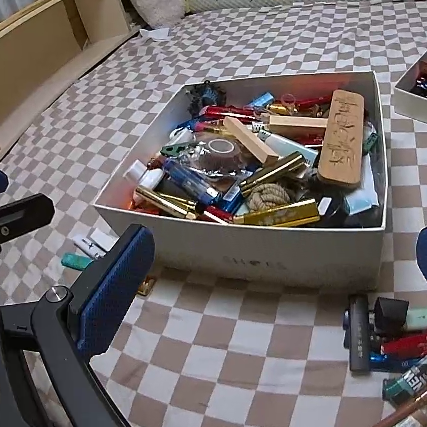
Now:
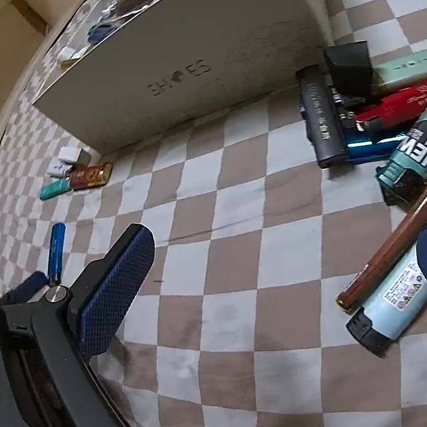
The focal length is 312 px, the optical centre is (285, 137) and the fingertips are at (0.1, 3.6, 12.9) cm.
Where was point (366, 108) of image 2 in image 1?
[389, 340]
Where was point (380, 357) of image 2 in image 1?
out of view
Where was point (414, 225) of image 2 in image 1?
[396, 419]
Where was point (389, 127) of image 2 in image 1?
[400, 356]
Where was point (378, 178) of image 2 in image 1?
[384, 388]
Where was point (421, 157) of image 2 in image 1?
[414, 384]
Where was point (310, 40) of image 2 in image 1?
[367, 275]
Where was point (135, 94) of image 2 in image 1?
[207, 255]
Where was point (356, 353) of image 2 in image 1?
out of view
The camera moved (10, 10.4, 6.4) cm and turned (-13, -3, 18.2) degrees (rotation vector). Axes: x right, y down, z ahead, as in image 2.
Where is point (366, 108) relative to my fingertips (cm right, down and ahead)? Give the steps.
Match in image 1: (389, 340)
Lens distortion: too large to triangulate
Depth ≈ 18.2 cm
Right of the camera = (x − centre x) × depth ÷ focal length = (366 − 285) × 18.2 ÷ 312 = 4.7 cm
Down from the camera = (y − centre y) × depth ÷ focal length = (108 − 137) × 18.2 ÷ 312 = -1.7 cm
Offset = (right, down, depth) − fingertips = (4.7, -1.7, 18.2) − (0.1, 3.6, 12.9) = (4.6, -5.3, 5.3) cm
If I closed now, would that point be between the fingertips? no
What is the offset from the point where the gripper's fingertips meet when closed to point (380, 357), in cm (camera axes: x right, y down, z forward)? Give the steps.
Match in image 1: out of view, so can't triangulate
Depth ≈ 11.3 cm
Right of the camera ≈ 4.4 cm
Down from the camera ≈ 10.2 cm
Offset = (right, down, depth) − fingertips = (4.4, 10.2, 11.3) − (0.1, 3.6, 12.9) = (4.3, 6.6, -1.6) cm
If I closed now, would that point be between the fingertips? no
